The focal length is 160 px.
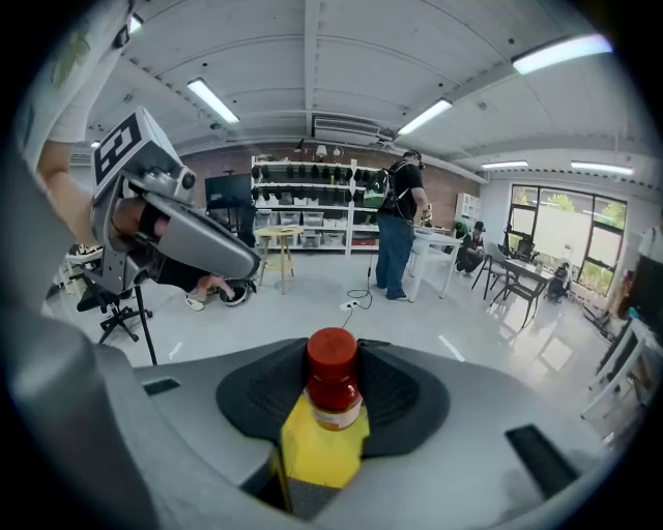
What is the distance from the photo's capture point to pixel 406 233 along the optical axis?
4.840ft

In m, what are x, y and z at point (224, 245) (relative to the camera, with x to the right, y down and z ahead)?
(-0.085, -0.012, 0.108)

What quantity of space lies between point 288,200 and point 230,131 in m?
2.44

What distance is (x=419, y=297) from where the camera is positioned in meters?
1.84

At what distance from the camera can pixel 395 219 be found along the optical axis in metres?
1.47

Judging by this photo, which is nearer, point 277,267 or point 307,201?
point 277,267

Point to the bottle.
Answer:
(335, 388)

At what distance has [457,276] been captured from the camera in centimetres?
250.0

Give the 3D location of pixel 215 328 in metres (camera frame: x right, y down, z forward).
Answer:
(-1.055, 0.615, 1.151)

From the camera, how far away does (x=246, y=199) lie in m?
3.00

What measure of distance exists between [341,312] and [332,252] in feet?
6.93

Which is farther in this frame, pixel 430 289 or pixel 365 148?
pixel 365 148

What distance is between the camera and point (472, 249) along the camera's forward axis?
248.3cm

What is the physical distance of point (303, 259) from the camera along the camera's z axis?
2975 mm

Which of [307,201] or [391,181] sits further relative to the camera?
[307,201]

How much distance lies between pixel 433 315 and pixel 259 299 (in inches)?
77.23

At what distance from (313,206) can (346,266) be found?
1.40 m

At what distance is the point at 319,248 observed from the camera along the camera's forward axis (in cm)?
359.7
